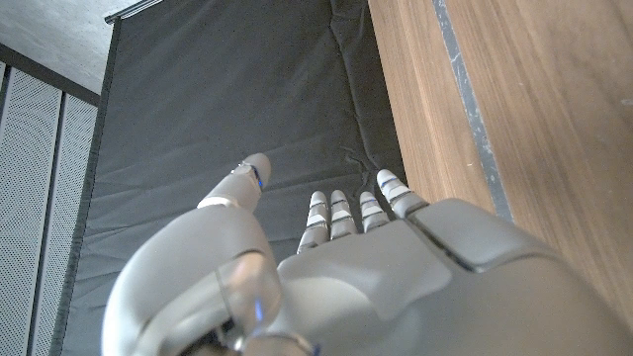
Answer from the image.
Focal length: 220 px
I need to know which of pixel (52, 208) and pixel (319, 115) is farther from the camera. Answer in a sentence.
That would be pixel (52, 208).
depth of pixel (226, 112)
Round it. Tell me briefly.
About 0.58 meters from the camera.
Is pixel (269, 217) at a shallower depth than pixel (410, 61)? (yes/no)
no
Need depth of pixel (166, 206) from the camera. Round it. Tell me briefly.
Somewhere near 0.54 meters.
